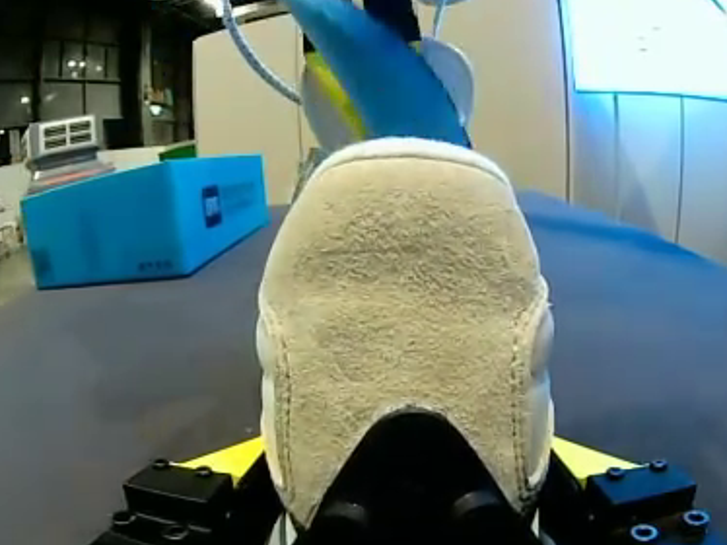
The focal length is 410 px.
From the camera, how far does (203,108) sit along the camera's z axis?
2585mm

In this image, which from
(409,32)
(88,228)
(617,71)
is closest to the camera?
(409,32)

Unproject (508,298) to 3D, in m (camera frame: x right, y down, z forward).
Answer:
(0.030, 0.005, 0.082)

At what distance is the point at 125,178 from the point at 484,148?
2.020 meters

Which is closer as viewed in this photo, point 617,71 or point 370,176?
point 370,176

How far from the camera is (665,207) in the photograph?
2001 mm

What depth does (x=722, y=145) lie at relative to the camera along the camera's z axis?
1755 mm

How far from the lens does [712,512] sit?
9.1 cm

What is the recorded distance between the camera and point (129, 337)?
306 millimetres

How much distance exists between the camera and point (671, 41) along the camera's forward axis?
4.123 ft

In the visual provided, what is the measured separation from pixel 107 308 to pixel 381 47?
0.403 m

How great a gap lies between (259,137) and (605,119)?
6.970 feet

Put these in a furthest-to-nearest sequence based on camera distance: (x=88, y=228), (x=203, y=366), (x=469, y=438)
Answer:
(x=88, y=228) → (x=203, y=366) → (x=469, y=438)

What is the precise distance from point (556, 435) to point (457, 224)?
13.1 centimetres

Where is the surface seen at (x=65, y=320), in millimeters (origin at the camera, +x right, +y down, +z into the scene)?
(-328, 48, 359)

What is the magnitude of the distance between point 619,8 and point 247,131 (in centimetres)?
233.0

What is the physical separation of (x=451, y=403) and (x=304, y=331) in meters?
0.034

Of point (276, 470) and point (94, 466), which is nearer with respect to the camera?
point (276, 470)

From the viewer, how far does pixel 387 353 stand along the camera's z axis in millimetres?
81

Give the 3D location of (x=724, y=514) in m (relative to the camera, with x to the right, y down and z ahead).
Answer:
(0.131, 0.091, 0.087)

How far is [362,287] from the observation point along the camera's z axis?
0.277 feet

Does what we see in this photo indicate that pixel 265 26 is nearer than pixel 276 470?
No

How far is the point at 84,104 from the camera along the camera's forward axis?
457.6 cm
